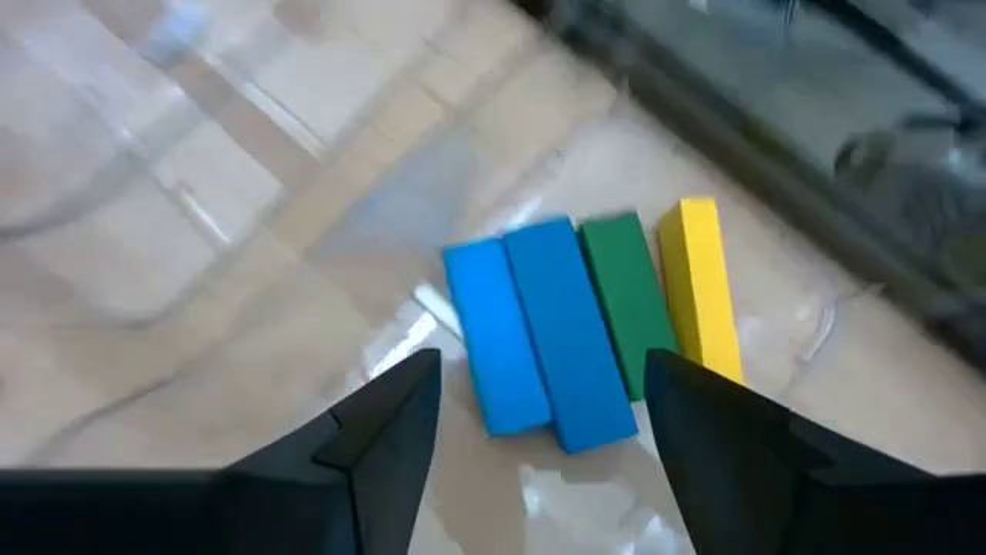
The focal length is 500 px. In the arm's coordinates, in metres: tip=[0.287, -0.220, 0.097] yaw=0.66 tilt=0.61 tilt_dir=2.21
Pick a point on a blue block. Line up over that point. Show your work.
Blue block: at (580, 370)
Where the gripper would land: (523, 383)
Gap right in the picture ≈ 0.021 m
Gap up in the picture ≈ 0.004 m
Picture right, in the arm's axes = (cos(yaw), sin(yaw)) = (cos(0.66), sin(0.66)) = (0.790, 0.613)
Picture up, in the arm's axes = (-sin(yaw), cos(yaw)) = (-0.613, 0.790)
Move = gap right × picture right + gap up × picture up = 0.021 × (0.790, 0.613) + 0.004 × (-0.613, 0.790) = (0.014, 0.016) m
New position = tip + move = (0.287, -0.220) + (0.014, 0.016) = (0.301, -0.204) m
Length of the move = √(0.014² + 0.016²) = 0.021 m
Already lined up (within 0.02 m)? 0.021 ≥ 0.02, so no
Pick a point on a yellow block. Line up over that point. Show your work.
Yellow block: at (689, 236)
Where the gripper would land: (523, 383)
Gap right in the picture ≈ 0.067 m
Gap up in the picture ≈ 0.057 m
Picture right, in the arm's axes = (cos(yaw), sin(yaw)) = (cos(0.66), sin(0.66)) = (0.790, 0.613)
Picture up, in the arm's axes = (-sin(yaw), cos(yaw)) = (-0.613, 0.790)
Move = gap right × picture right + gap up × picture up = 0.067 × (0.790, 0.613) + 0.057 × (-0.613, 0.790) = (0.018, 0.086) m
New position = tip + move = (0.287, -0.220) + (0.018, 0.086) = (0.305, -0.134) m
Length of the move = √(0.018² + 0.086²) = 0.088 m
Already lined up (within 0.02 m)? 0.088 ≥ 0.02, so no
